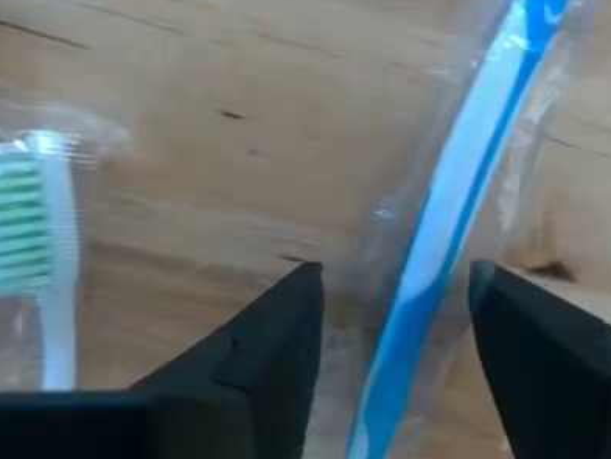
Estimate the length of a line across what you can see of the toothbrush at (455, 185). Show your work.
True size ~ 1.1 cm
Edges: (434, 177), (482, 197)
Size in the image = sqrt((482 - 434)**2 + (197 - 177)**2) = 52 px
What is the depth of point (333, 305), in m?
0.11
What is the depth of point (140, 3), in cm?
8.9
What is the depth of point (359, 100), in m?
0.10
